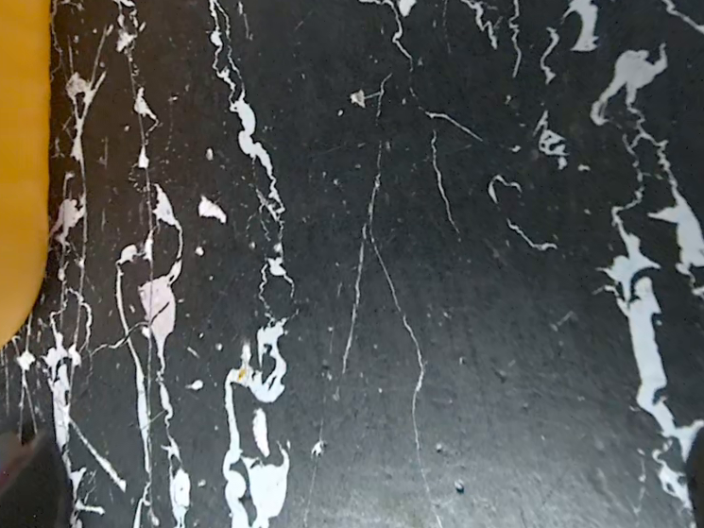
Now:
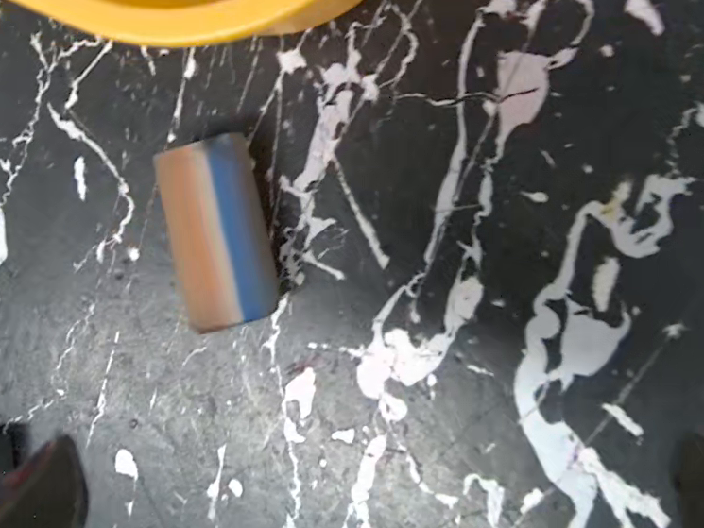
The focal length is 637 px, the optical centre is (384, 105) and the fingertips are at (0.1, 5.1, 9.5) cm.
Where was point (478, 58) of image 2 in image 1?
[127, 298]
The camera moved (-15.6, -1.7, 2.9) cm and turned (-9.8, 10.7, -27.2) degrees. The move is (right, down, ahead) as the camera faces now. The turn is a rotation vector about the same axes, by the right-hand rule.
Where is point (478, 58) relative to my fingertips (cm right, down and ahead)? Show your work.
Same point in image 1: (127, 298)
Lens distortion: small
Corrected for the turn = (127, 298) rotated by (9.8, -10.7, 27.2) degrees = (-55, 24)
Parallax in x = -55 - 478 = -533 px
Pixels from centre = -55 - 384 = -439 px
Depth = (focal length * move right - pixels from centre * move ahead) / parallax = (637 * (-15.6) - (-439) * 2.9) / (-533) = (-9937.2 - (-1273.1)) / (-533) = -8664.1 / (-533) = 16.3 cm
Right of the camera = (x - centre x) * depth / focal length = (478 - 384) * 16.3 / 637 = 2.4 cm
Down from the camera = (y - centre y) * depth / focal length = (58 - 105) * 16.3 / 637 = -1.2 cm
From the fingertips = (right, down, depth) - fingertips = (2.4, -1.2, 16.3) - (0.1, 5.1, 9.5) = (2.3, -6.3, 6.8) cm
If I closed now, would that point be between the fingertips? no
